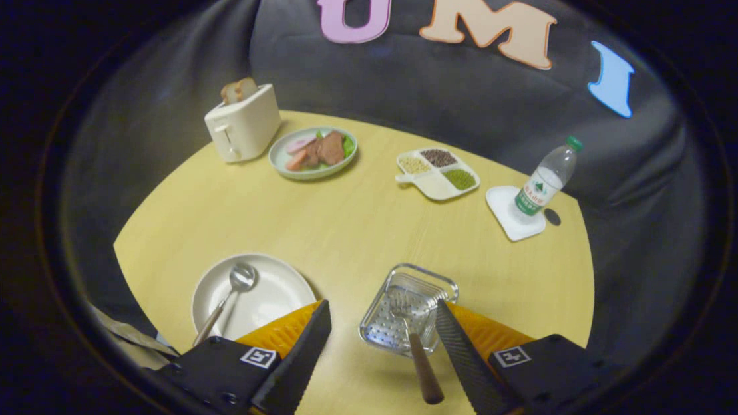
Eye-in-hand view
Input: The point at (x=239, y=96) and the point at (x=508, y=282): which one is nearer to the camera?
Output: the point at (x=508, y=282)
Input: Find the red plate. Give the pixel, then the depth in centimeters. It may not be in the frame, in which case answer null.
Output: null
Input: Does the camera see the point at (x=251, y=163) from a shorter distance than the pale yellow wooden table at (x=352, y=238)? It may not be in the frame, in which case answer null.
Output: nope
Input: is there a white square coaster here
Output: yep
